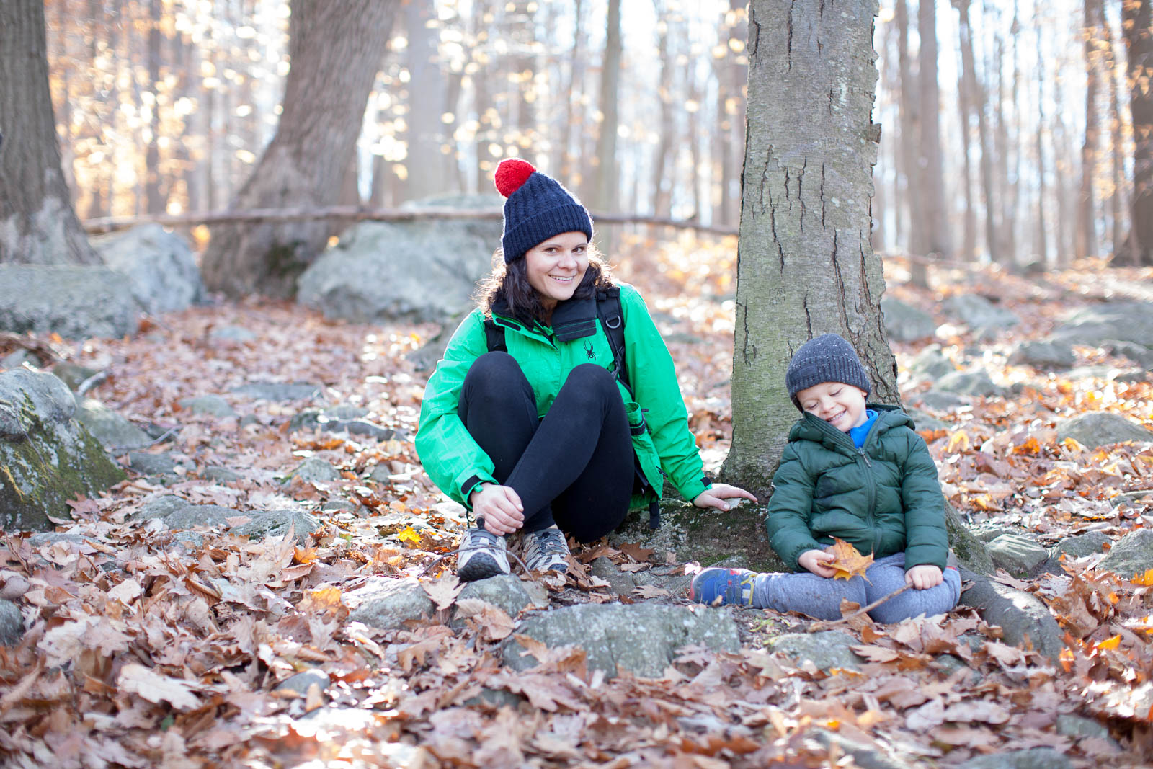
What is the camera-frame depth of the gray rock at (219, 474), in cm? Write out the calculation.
Edge pixels: (202, 472), (241, 476)
True size across the line of sight ≈ 21.7 cm
Size in pixels = √((241 − 202)² + (476 − 472)²) = 39 px
Focal length ≈ 790 px
Depth = focal length × true size / size in pixels = 790 × 21.7 / 39 = 439.6 cm
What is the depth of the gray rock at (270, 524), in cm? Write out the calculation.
Edge pixels: (232, 530), (319, 523)
True size across the line of sight ≈ 37.6 cm
Size in pixels = √((319 − 232)² + (530 − 523)²) = 87 px
Depth = focal length × true size / size in pixels = 790 × 37.6 / 87 = 341.4 cm
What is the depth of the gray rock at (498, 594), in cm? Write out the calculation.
Edge pixels: (467, 583), (531, 600)
True size across the line of sight ≈ 22.3 cm
Size in pixels = √((531 − 467)² + (600 − 583)²) = 66 px
Depth = focal length × true size / size in pixels = 790 × 22.3 / 66 = 266.9 cm
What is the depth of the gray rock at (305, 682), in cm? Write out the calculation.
Edge pixels: (276, 690), (328, 675)
True size across the line of sight ≈ 15.5 cm
Size in pixels = √((328 − 276)² + (690 − 675)²) = 54 px
Depth = focal length × true size / size in pixels = 790 × 15.5 / 54 = 226.8 cm
